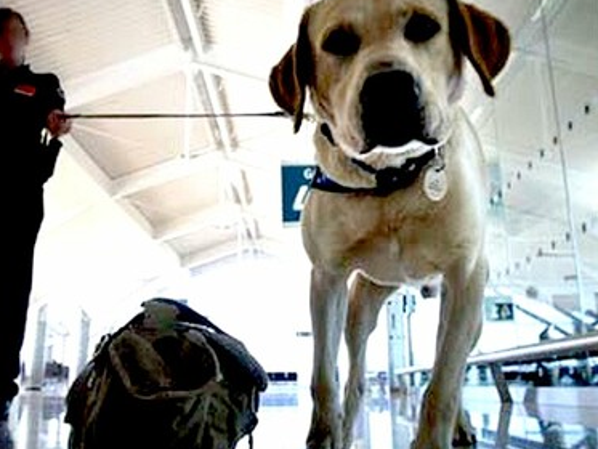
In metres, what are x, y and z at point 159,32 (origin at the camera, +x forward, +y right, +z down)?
(10.63, -2.22, -3.04)

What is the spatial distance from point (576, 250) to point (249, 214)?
17306mm

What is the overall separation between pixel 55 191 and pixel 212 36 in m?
5.46

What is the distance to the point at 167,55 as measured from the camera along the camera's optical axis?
36.0 ft

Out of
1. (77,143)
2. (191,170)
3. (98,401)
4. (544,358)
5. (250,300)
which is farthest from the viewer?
(250,300)

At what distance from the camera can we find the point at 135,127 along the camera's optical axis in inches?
526

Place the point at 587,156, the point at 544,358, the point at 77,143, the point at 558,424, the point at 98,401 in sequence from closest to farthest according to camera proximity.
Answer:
1. the point at 98,401
2. the point at 558,424
3. the point at 544,358
4. the point at 587,156
5. the point at 77,143

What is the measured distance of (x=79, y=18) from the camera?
31.3 feet

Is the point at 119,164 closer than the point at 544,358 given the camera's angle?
No

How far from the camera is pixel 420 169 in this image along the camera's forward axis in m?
1.49

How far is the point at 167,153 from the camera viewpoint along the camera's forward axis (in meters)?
15.0

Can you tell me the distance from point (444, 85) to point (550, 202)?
3832mm

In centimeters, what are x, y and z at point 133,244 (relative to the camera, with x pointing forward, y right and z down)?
(1944, -488, 59)

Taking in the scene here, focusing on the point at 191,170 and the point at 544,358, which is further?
the point at 191,170

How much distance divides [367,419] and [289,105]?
214cm

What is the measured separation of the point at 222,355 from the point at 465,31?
0.95 meters

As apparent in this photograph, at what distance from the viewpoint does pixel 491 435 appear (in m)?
2.33

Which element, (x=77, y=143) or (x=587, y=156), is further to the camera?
(x=77, y=143)

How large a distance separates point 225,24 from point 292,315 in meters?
17.0

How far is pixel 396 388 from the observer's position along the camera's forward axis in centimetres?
942

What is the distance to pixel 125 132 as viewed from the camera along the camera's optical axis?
532 inches

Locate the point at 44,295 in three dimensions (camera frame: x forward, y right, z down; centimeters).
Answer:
(1728, -676, 189)

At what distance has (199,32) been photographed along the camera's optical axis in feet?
35.1
